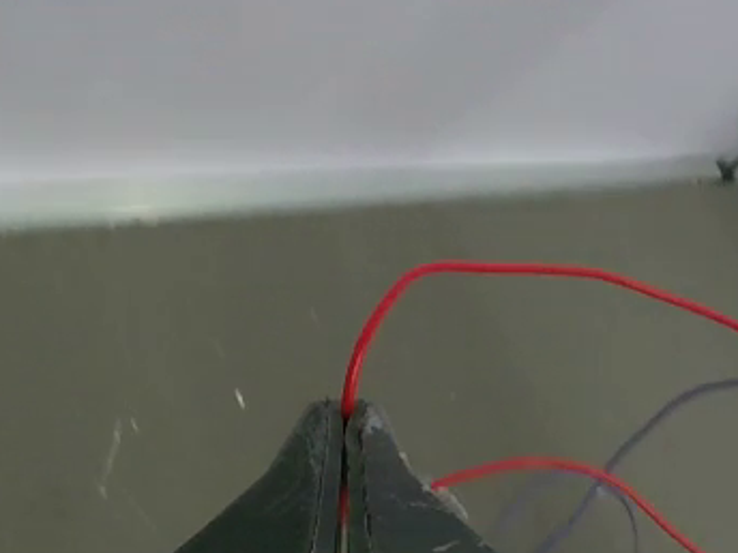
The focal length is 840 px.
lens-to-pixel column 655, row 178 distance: 75.8 centimetres.
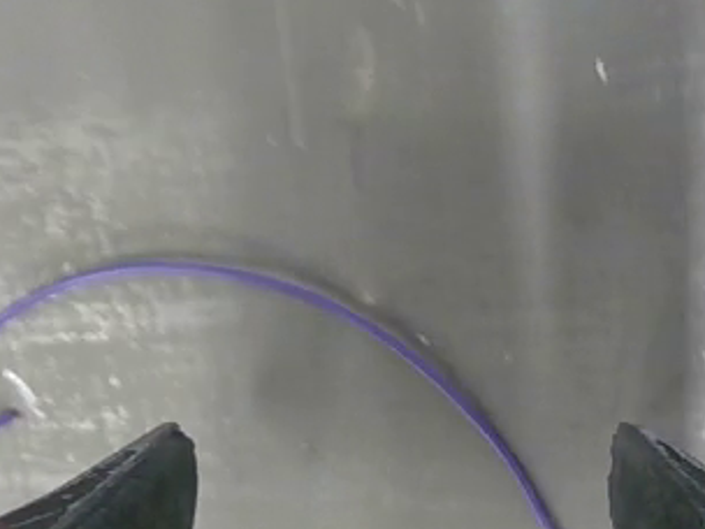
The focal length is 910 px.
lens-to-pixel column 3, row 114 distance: 16.1 centimetres.
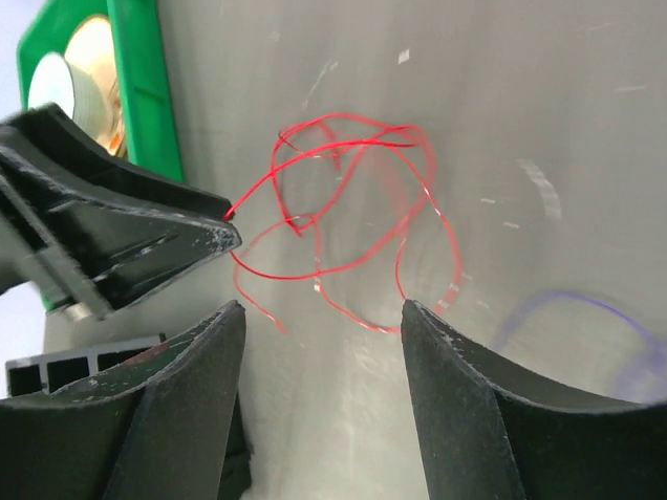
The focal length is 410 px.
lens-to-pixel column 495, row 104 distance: 26.0 centimetres.
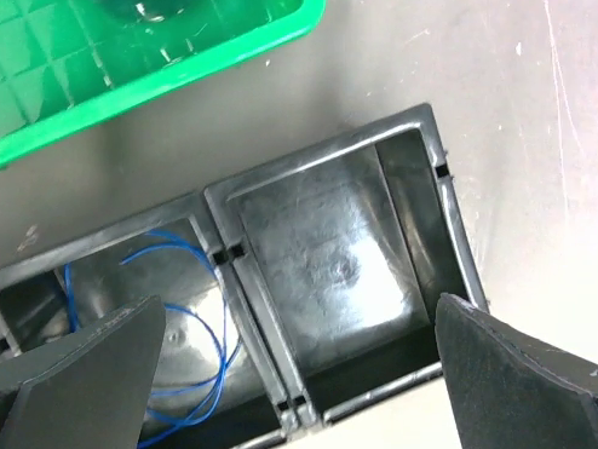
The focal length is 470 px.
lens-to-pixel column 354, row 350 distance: 33.6 centimetres.
